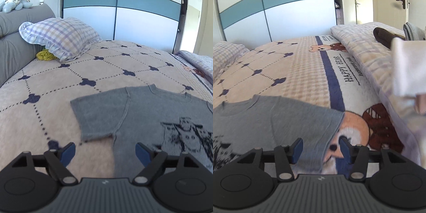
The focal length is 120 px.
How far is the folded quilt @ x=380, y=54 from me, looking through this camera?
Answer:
about 0.290 m
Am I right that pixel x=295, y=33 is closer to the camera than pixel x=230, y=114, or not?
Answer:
no
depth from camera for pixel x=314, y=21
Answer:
about 1.260 m
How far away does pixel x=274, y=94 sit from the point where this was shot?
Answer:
about 0.375 m
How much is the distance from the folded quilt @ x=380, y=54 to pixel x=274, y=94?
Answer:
about 0.345 m
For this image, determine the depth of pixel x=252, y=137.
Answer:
about 0.244 m
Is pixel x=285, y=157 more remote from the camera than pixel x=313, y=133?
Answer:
no
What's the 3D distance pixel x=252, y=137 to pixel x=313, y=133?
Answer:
about 0.141 m
